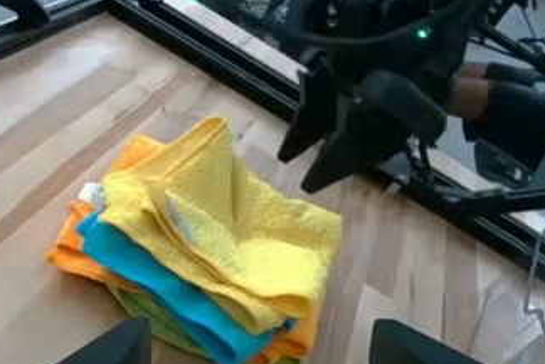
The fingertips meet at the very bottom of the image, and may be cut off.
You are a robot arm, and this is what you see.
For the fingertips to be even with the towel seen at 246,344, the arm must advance 8 in.
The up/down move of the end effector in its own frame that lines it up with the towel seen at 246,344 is 5 in down.
